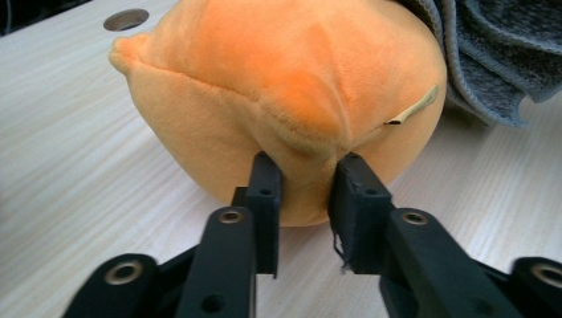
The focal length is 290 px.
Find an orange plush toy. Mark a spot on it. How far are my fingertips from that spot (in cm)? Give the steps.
Where the fingertips would meet: pixel (305, 178), depth ≈ 11.4 cm
Orange plush toy: pixel (302, 80), depth ≈ 8.1 cm
Ahead = object depth - fingertip depth = 8.1 - 11.4 = -3.3 cm
Right of the fingertips ≈ -0.3 cm
Down from the fingertips ≈ -3.0 cm
Total distance = sqrt(ahead^2 + right^2 + down^2) = sqrt((-3.3)^2 + (-0.3)^2 + (-3.0)^2) = 4.5 cm
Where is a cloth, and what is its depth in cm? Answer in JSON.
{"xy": [506, 32], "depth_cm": 14.3}
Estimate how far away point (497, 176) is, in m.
0.168
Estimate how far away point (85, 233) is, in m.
0.162
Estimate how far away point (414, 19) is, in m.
0.122
